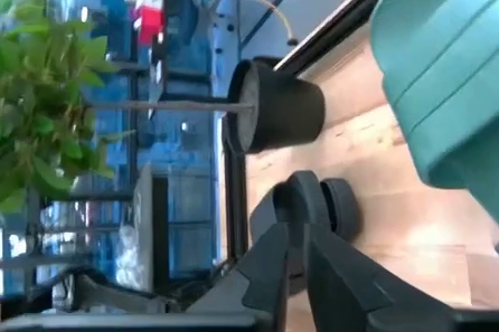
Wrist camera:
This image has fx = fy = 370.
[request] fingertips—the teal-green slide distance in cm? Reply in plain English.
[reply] Straight-line range from the fingertips to the teal-green slide: 14.2 centimeters.
